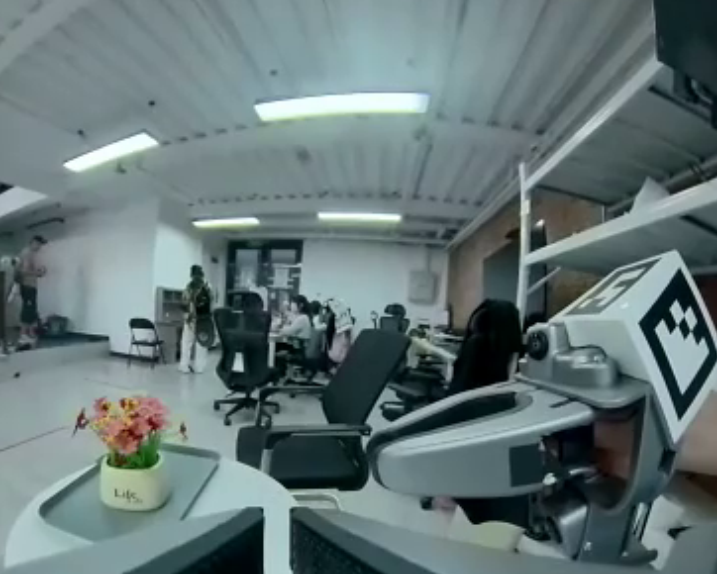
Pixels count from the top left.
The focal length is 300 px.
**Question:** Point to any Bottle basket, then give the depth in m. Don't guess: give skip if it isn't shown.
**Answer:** skip

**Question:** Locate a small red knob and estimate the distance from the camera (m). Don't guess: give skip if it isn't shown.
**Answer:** skip

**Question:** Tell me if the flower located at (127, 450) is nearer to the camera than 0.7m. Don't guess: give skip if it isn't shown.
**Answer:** yes

